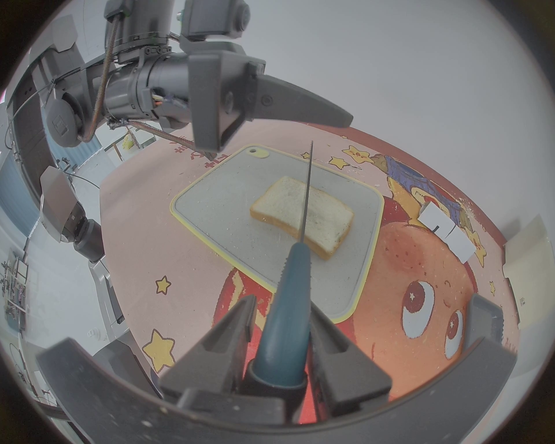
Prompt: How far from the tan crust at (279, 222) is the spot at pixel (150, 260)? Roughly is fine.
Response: 6 in

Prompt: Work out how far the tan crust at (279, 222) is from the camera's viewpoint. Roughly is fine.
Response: 6 in

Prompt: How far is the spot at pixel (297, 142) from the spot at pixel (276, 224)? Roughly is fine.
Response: 8 in

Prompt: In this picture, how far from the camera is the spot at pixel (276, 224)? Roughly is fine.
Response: 6 in

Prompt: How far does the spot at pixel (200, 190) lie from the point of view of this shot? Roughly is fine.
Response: 8 in

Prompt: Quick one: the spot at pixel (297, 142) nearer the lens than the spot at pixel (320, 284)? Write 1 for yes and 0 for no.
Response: 0

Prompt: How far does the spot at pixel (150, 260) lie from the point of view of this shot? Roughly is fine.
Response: 6 in

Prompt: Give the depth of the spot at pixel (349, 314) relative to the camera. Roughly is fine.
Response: 4 in

